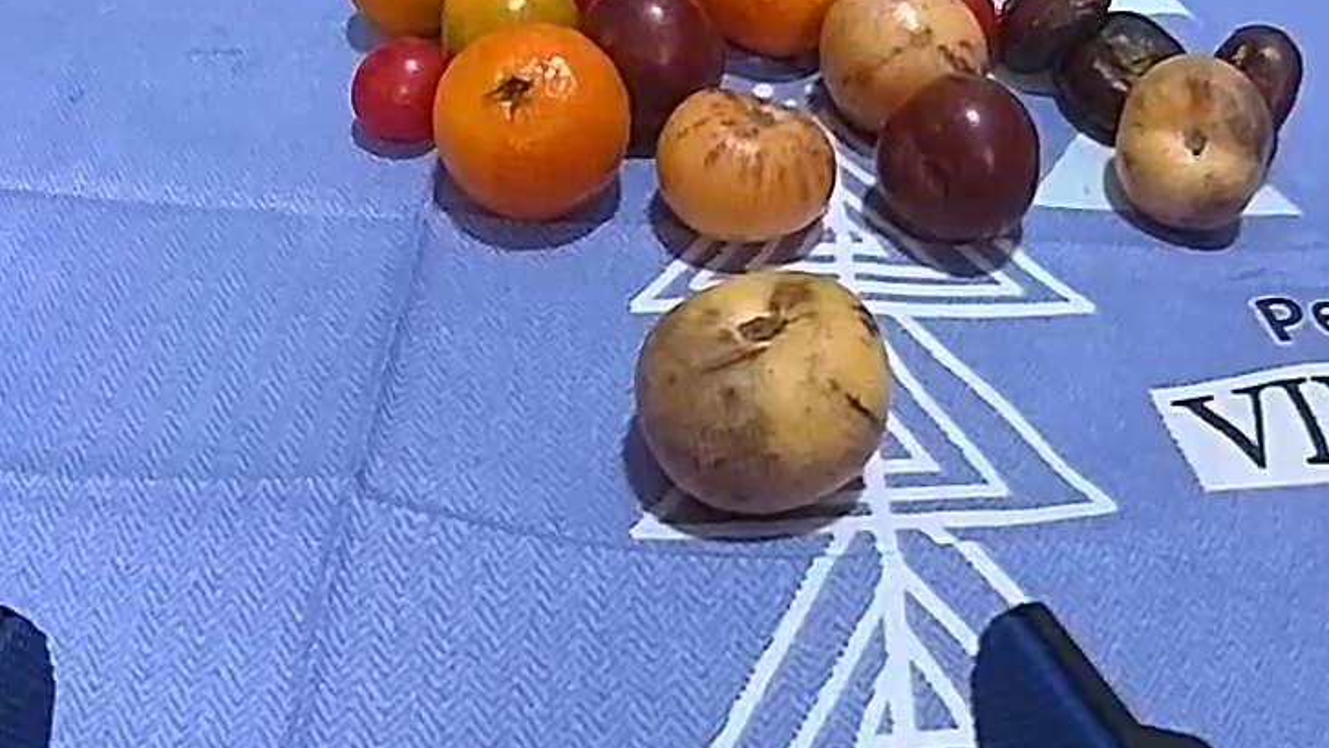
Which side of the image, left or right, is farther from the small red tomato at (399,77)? Right.
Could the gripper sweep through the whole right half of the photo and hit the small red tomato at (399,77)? No.
